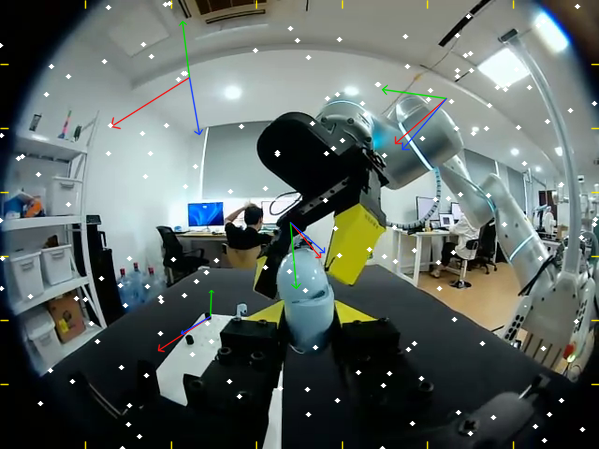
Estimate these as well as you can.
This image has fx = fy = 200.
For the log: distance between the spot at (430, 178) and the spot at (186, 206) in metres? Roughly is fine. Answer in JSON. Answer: {"value_m": 3.9}
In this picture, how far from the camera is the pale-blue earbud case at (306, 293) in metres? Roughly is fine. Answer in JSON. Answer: {"value_m": 0.1}
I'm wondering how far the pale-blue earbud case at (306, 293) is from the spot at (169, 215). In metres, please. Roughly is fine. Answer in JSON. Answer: {"value_m": 3.0}
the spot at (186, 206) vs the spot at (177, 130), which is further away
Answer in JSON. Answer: {"value": "spot at (186, 206)"}
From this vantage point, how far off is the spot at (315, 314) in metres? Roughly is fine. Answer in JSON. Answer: {"value_m": 0.1}
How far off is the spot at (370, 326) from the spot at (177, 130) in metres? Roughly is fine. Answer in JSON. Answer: {"value_m": 3.4}
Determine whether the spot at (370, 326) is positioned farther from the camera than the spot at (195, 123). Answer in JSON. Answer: {"value": false}
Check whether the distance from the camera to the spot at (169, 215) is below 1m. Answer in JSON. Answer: {"value": false}
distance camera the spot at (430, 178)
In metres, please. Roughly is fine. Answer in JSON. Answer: {"value_m": 2.7}
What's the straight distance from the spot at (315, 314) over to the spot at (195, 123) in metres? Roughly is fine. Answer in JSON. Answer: {"value_m": 3.4}
